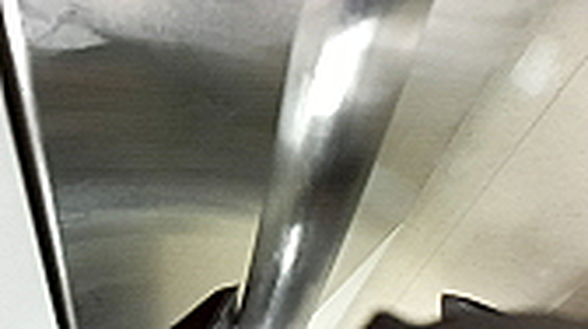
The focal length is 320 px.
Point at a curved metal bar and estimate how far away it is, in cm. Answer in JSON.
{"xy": [358, 33], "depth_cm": 8.2}
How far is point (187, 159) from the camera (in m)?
0.152
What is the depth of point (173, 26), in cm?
11.0
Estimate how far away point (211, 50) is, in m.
0.124
